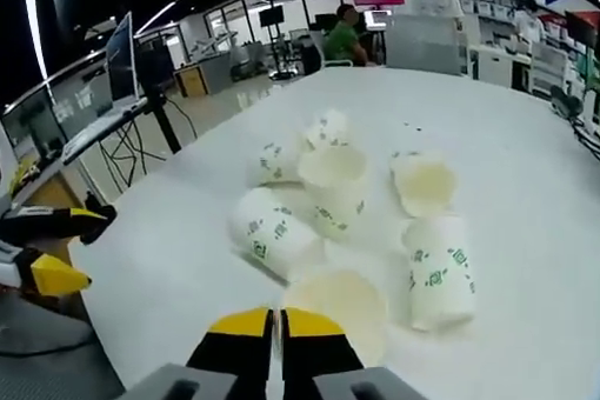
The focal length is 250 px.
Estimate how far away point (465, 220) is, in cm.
23.4
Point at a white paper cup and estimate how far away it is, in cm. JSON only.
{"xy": [334, 170], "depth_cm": 24.6}
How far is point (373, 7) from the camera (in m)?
1.845
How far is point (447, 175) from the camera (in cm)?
22.9
